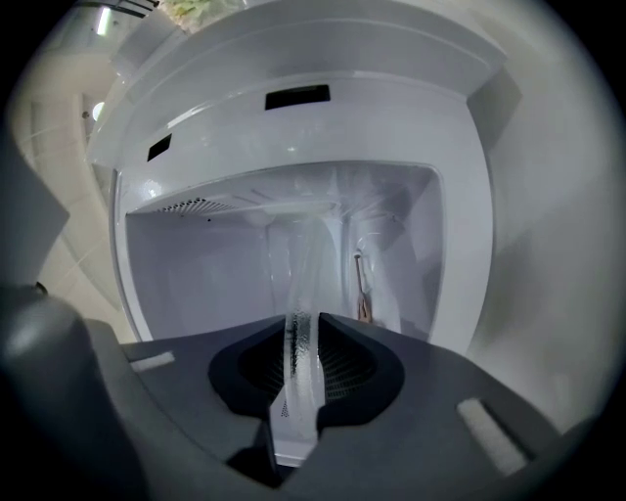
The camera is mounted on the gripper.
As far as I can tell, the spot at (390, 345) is 6.0 centimetres from the camera.
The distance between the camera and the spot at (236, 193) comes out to 8.2 centimetres.
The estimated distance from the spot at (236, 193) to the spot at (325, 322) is 10.1 centimetres.
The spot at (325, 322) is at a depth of 9.4 centimetres.
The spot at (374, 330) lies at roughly 7.7 centimetres from the camera.
